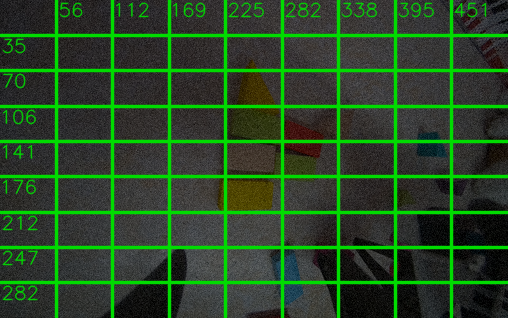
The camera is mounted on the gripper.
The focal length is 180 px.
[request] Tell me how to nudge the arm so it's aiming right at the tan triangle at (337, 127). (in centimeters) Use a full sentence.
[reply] You point straight at the tan triangle at (337, 127) after moving 10.1cm to the right and 1.9cm up.
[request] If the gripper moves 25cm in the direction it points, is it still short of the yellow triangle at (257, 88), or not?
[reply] No
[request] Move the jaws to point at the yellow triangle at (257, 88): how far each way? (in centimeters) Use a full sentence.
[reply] To line the gripper up with the yellow triangle at (257, 88), it should move 0.1cm to the right and 6.4cm up.
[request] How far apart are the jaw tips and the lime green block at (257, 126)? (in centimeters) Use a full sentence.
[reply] Distance from the claw tips to the lime green block at (257, 126) is estimated at 13.2cm.
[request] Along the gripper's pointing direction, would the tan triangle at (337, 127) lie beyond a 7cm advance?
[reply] Yes
